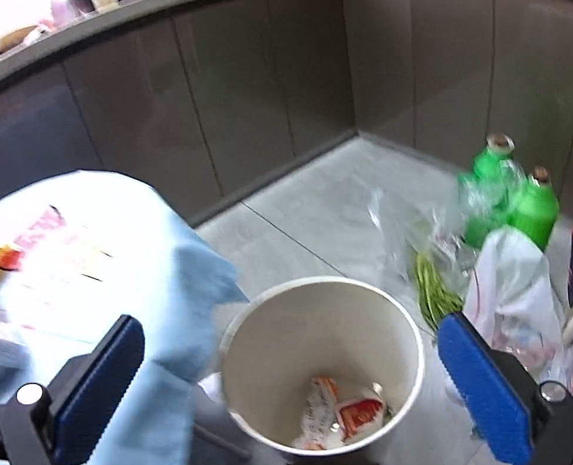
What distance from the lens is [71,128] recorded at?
2.774 ft

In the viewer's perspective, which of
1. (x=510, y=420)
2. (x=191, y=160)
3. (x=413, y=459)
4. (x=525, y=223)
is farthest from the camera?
(x=191, y=160)

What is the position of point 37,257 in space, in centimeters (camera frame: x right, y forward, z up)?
(-29.4, 35.7, -3.3)

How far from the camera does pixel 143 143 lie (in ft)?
3.311

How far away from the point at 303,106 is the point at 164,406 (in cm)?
126.8

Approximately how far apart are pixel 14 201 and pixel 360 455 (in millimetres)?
621

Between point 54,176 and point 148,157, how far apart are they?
298 mm

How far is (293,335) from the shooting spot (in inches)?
17.44

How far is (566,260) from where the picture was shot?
34.73 inches

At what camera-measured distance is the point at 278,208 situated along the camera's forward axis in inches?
51.33

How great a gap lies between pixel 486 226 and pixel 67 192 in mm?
811

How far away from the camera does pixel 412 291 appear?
36.83 inches

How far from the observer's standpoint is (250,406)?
1.234ft

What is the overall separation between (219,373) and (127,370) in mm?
244

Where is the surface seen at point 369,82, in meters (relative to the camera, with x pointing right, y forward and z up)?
(0.335, 1.347, 0.601)

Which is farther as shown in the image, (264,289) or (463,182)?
(264,289)

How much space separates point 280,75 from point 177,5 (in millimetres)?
458

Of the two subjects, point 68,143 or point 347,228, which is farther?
point 347,228

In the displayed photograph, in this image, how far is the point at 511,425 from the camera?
0.061 meters

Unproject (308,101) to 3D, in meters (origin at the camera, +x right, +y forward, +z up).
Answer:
(0.083, 1.333, 0.503)

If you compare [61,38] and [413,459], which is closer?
[413,459]

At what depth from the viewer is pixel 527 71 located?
2.635 feet

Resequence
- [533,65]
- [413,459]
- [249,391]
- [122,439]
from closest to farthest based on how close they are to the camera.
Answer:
1. [122,439]
2. [249,391]
3. [413,459]
4. [533,65]
